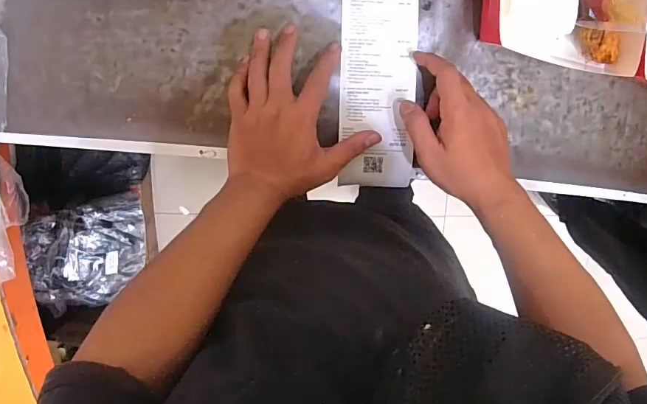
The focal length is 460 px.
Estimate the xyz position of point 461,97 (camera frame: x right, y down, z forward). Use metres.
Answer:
(0.128, -0.097, 0.404)

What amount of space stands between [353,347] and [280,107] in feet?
0.82

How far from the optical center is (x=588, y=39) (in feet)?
1.33

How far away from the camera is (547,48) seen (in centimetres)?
44.6

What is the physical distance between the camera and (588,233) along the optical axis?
1083mm

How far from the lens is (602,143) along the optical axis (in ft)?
1.59

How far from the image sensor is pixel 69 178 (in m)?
1.17

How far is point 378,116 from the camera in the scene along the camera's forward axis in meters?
0.47

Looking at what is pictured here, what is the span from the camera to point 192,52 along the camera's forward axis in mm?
443

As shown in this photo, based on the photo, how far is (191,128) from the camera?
469 mm

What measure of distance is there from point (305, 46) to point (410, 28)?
110 millimetres

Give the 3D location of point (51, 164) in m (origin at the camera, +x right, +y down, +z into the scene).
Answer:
(-0.813, -0.106, 1.180)

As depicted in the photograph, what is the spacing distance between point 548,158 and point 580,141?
0.162 feet

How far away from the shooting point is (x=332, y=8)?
0.43m

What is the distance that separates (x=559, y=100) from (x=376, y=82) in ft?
0.72

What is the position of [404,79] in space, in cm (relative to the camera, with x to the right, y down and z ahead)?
(8.4, -12.7, 45.7)
